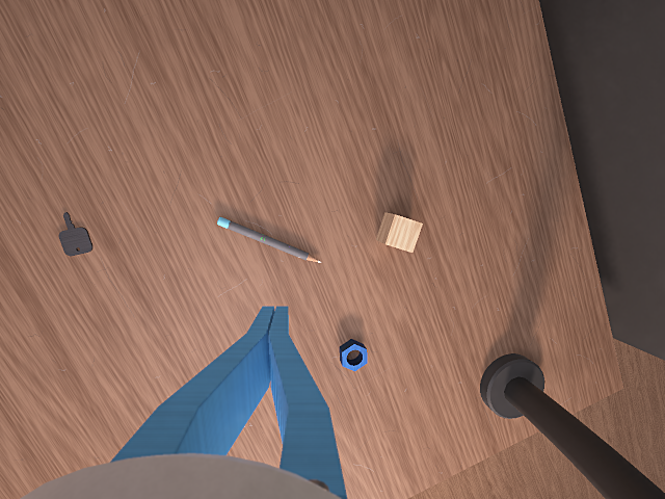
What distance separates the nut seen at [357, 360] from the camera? 18.4 inches
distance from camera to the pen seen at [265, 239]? 16.5 inches
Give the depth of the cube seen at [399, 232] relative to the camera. 16.5 inches
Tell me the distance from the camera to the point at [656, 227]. 20.7 inches
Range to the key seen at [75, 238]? 15.4 inches
